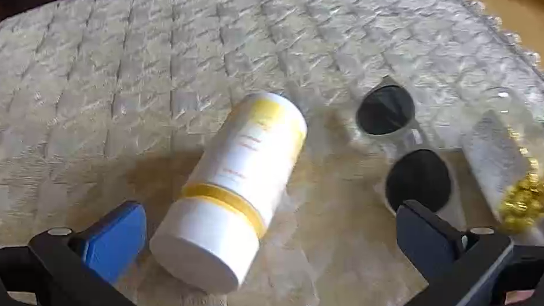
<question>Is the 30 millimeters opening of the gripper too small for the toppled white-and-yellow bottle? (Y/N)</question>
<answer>Y</answer>
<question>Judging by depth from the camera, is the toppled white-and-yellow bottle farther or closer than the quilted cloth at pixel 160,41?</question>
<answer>closer</answer>
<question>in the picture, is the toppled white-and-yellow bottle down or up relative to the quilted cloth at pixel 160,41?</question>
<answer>down</answer>
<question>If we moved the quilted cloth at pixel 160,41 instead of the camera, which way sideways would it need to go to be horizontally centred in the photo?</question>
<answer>right</answer>
